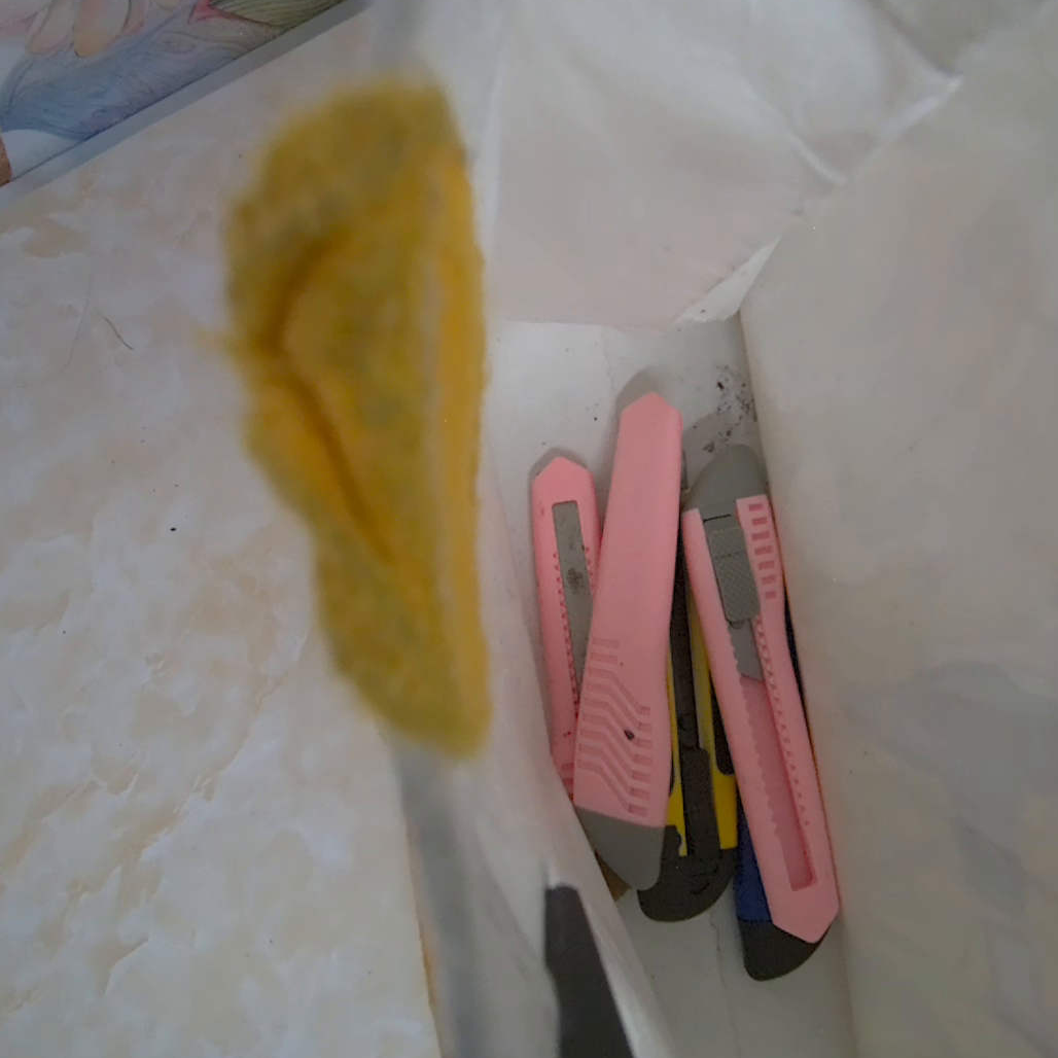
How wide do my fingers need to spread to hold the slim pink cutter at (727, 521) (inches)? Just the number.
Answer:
1.1
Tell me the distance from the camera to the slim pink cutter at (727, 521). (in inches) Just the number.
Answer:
10.2
